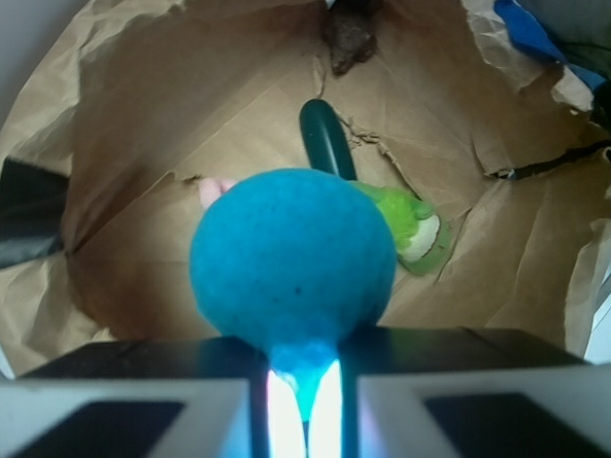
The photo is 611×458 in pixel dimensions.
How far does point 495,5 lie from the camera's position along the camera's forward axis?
135mm

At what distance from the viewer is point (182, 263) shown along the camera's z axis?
0.21 m

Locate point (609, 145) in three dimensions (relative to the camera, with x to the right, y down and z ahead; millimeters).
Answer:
(109, -30, 115)

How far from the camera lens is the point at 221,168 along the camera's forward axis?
0.22 m

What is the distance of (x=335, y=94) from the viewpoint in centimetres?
23.2

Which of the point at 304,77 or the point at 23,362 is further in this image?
the point at 304,77

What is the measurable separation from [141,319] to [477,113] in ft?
0.83

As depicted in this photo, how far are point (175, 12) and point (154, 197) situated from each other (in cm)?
10.5

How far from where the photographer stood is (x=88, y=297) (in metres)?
0.20

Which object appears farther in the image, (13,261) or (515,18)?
(515,18)

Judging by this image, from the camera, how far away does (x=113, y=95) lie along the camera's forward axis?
173mm

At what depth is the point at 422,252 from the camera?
196 mm

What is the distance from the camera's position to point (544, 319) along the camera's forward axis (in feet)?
0.45

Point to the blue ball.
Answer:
(293, 259)

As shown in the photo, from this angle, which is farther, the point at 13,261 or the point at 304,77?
the point at 304,77

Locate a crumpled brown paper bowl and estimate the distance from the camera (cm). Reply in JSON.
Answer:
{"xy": [132, 120], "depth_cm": 19.6}

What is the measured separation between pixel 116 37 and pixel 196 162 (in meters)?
0.10

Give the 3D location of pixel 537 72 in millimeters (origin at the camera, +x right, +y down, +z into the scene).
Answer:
(98, -66, 139)

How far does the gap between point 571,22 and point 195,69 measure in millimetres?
474
